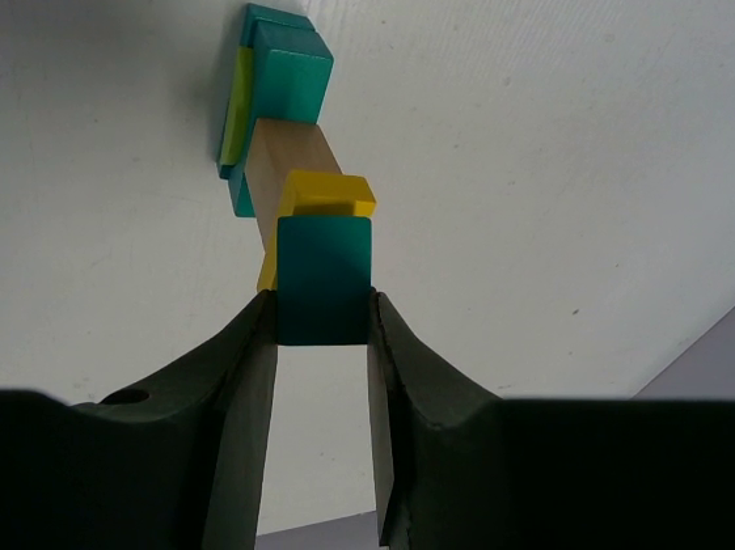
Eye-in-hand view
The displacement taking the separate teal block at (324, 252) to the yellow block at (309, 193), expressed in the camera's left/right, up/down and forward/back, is 0.4 centimetres left, 1.7 centimetres up and 0.4 centimetres forward.
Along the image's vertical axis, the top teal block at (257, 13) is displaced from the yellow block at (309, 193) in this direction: up.
